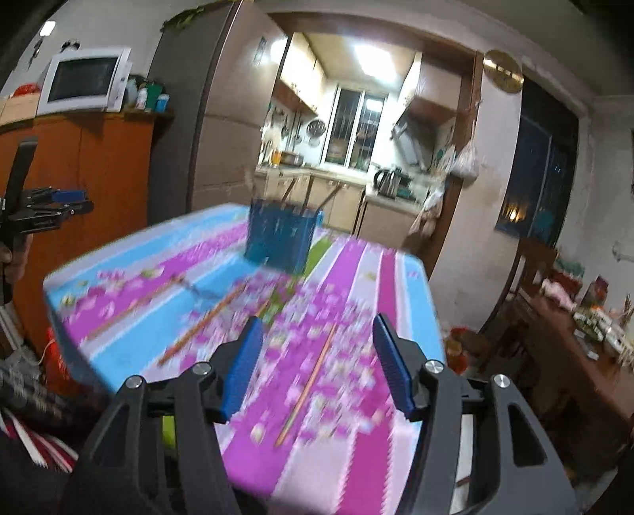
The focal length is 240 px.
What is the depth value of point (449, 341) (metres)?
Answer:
Its depth is about 1.316 m.
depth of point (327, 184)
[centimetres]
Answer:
It's 320.1 cm away.
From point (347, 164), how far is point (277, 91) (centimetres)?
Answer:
Around 170.3 cm, point to point.
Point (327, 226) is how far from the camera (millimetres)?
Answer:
I'd estimate 3425 mm.
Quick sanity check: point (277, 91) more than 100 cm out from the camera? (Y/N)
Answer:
Y
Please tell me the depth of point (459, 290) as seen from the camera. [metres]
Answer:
Close to 1.580 m.
